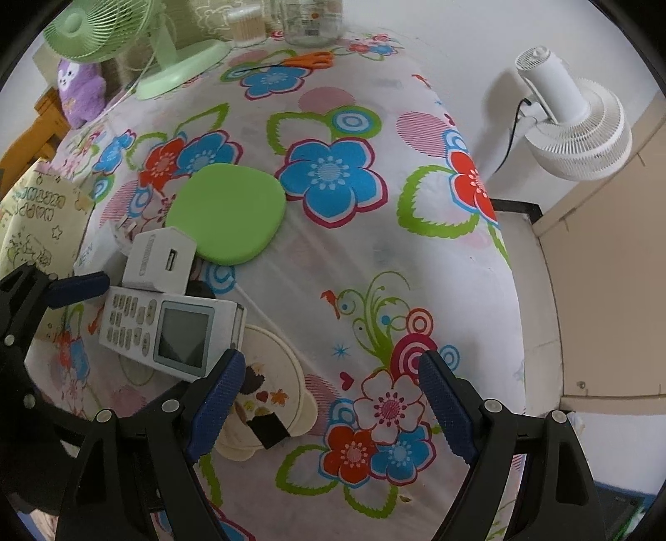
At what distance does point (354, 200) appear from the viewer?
0.538 ft

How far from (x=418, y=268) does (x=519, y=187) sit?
3.419 ft

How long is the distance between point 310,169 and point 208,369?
147 mm

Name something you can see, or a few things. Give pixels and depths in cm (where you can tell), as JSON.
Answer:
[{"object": "cream coaster", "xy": [271, 399], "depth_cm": 12.4}, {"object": "green fan", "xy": [125, 37]}]

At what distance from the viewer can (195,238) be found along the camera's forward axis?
0.153 m

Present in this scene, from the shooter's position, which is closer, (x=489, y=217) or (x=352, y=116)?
(x=489, y=217)

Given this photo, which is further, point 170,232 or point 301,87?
point 301,87

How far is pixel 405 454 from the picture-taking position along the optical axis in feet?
0.396

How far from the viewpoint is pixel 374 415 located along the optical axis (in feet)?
0.420

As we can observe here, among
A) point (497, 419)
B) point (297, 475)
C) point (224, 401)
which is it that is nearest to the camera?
point (497, 419)

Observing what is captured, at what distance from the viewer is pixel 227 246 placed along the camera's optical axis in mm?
150

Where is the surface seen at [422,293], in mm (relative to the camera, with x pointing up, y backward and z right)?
(-5, -146, 55)

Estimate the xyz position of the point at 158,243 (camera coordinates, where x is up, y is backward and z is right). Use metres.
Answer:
(0.025, -0.127, -0.103)

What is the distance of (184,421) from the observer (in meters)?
0.063

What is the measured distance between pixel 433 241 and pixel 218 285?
0.139 meters

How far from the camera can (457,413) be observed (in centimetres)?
7.1

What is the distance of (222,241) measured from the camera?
0.496ft

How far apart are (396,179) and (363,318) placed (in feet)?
0.334
